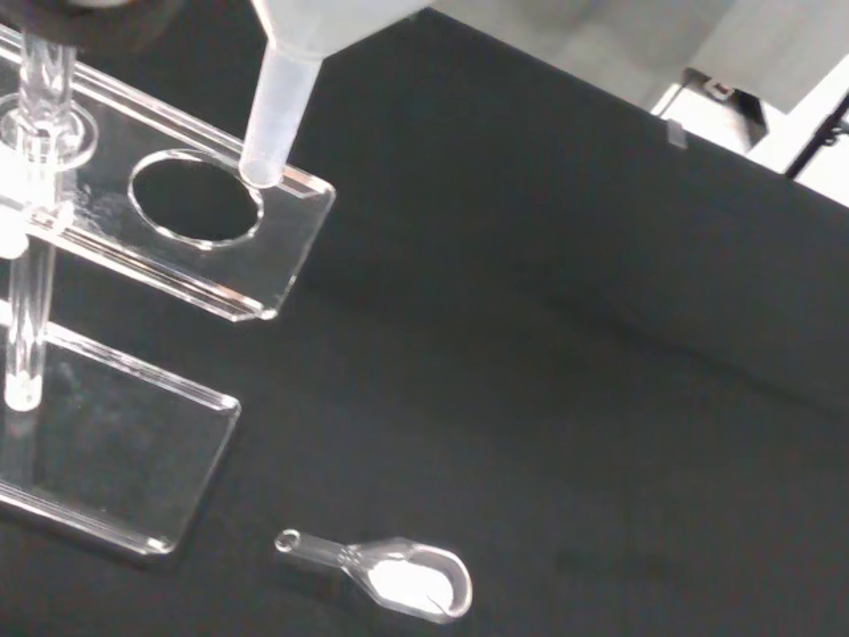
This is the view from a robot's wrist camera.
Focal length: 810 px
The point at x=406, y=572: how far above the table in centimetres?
around 1.6 cm
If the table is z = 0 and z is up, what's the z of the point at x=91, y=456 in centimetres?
around 0.0 cm
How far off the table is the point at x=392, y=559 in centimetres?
around 2.2 cm
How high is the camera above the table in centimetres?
around 40.1 cm
